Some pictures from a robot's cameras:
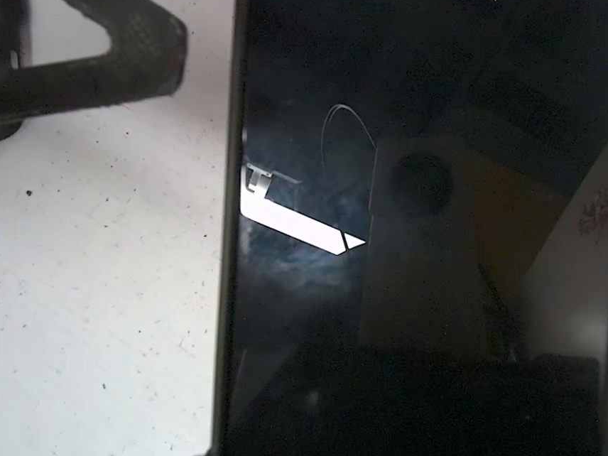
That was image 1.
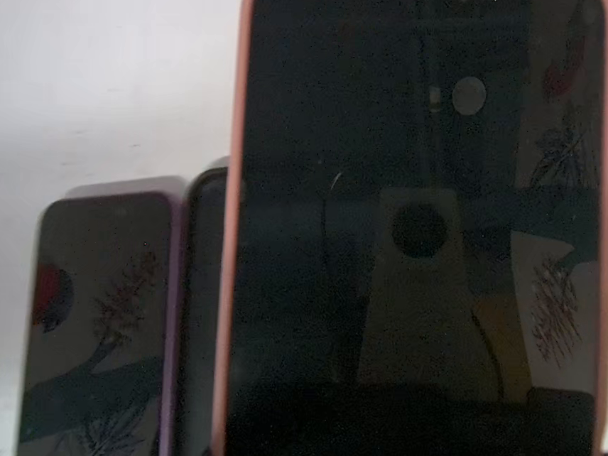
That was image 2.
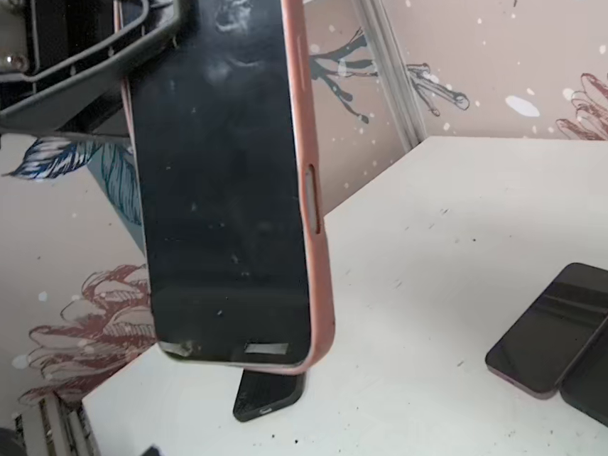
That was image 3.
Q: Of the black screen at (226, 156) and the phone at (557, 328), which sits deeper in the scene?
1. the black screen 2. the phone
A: 2
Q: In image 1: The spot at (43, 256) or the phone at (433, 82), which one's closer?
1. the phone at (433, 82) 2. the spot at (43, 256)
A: 1
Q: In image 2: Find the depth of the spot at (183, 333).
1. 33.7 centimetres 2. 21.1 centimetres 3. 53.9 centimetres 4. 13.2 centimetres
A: 2
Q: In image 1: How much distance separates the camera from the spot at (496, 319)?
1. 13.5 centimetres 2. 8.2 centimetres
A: 2
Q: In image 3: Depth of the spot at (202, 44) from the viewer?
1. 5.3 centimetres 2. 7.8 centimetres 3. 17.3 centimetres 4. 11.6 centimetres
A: 3
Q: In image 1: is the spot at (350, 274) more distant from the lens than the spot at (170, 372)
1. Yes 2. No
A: 2
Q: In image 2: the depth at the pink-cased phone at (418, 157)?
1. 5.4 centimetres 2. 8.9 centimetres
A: 2
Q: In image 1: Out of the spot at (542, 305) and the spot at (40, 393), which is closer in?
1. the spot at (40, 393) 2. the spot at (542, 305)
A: 2
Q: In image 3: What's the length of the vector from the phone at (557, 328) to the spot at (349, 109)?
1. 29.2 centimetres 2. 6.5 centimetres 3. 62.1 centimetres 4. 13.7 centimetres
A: 3
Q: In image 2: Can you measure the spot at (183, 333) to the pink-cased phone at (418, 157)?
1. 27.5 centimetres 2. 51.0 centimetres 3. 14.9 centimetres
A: 3
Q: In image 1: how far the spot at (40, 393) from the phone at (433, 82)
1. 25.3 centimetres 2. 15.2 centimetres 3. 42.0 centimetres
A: 1
